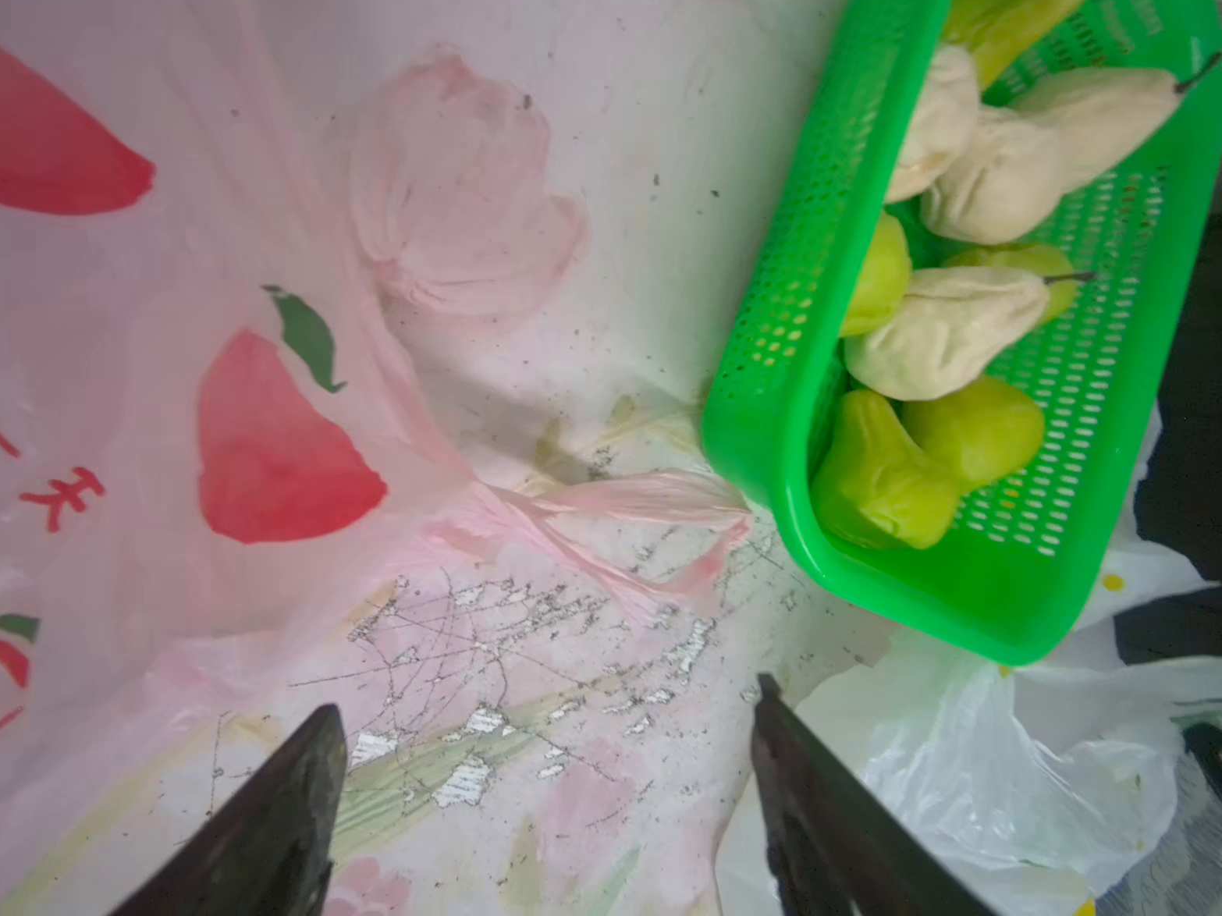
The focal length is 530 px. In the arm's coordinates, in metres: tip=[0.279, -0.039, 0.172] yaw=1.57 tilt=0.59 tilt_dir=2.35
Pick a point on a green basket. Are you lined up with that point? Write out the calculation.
Green basket: pixel (994, 592)
Going straight down, the gripper lands at: (400, 531)
Gap right in the picture ≈ 0.332 m
Gap up in the picture ≈ -0.053 m
Picture right, in the arm's axes = (cos(yaw), sin(yaw)) = (cos(1.57), sin(1.57)) = (0.001, 1.000)
Picture up, in the arm's axes = (-sin(yaw), cos(yaw)) = (-1.000, 0.001)
Move = gap right × picture right + gap up × picture up = 0.332 × (0.001, 1.000) + (-0.053) × (-1.000, 0.001) = (0.053, 0.332) m
Goal = tip + move = (0.279, -0.039) + (0.053, 0.332) = (0.332, 0.293) m
Length of the move = √(0.053² + 0.332²) = 0.336 m
Lined up (within 0.02 m)? 0.336 ≥ 0.02, so no
